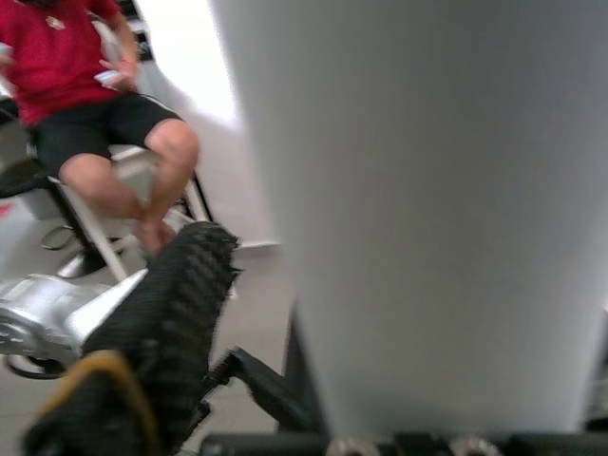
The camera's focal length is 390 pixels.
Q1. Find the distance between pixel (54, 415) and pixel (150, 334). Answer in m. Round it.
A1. 0.02

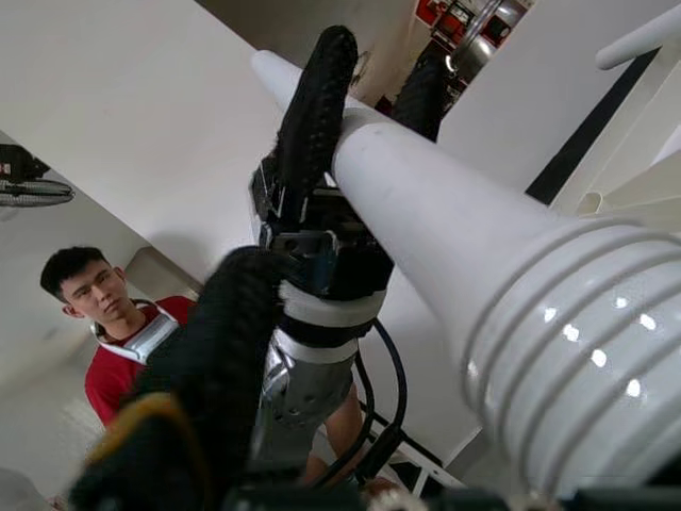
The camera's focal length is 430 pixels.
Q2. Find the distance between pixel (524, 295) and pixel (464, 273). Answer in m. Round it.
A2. 0.02

